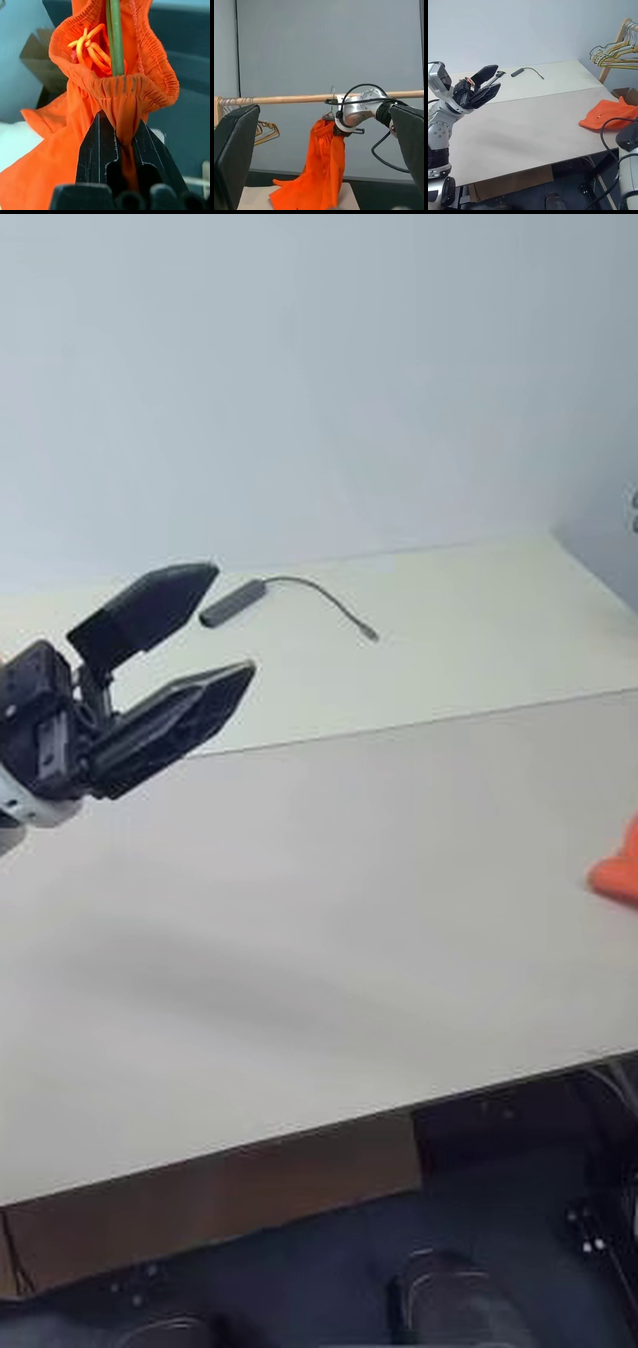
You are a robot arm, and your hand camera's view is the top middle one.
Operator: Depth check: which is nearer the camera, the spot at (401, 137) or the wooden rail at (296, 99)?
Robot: The spot at (401, 137)
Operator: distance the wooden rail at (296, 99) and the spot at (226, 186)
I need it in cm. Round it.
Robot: ~64cm
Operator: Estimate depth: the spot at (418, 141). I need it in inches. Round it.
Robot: ~3in
